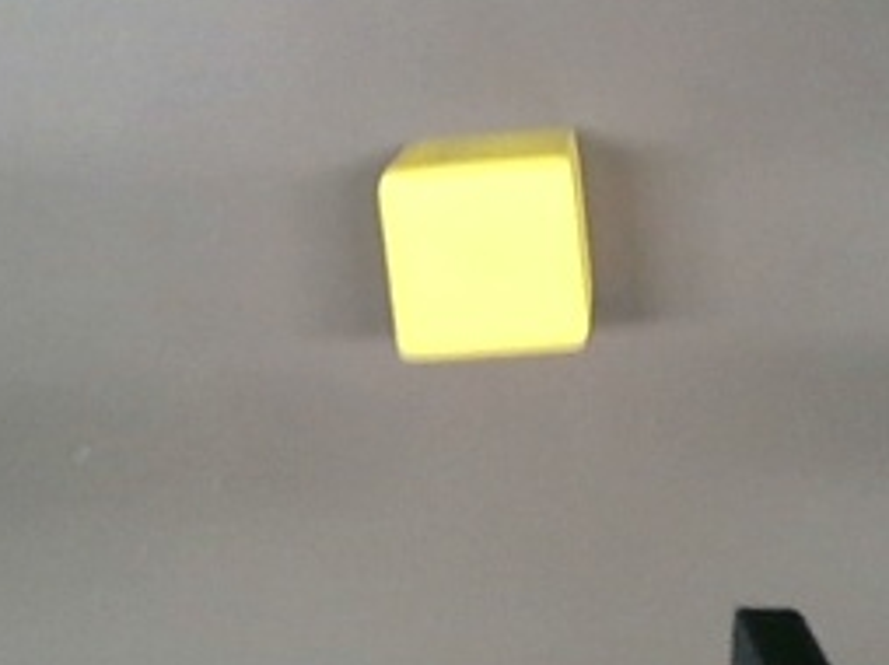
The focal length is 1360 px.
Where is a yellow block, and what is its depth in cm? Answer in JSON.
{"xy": [484, 232], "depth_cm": 34.3}
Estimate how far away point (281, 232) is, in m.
0.405
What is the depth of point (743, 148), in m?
0.382
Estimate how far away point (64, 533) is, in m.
0.432
